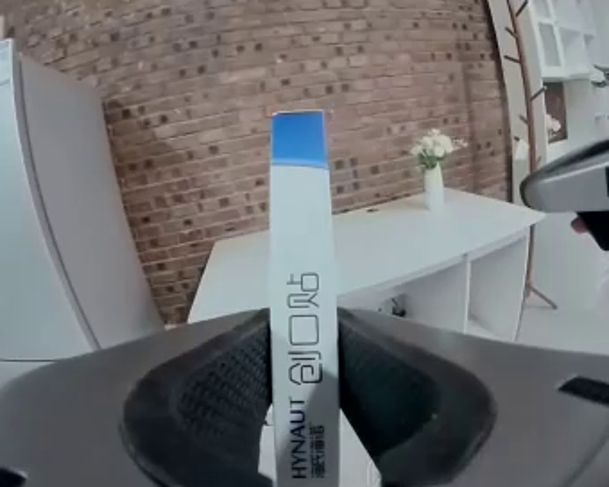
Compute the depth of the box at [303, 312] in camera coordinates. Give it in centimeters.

I'd estimate 10.2 cm.

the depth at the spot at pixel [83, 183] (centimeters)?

Roughly 73.6 cm.

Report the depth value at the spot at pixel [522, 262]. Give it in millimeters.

That's 943 mm.

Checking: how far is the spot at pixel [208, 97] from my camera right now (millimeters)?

1003 mm, roughly.

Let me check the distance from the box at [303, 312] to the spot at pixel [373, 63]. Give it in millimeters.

The distance is about 1370 mm.

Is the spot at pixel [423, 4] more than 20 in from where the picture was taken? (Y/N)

Y.

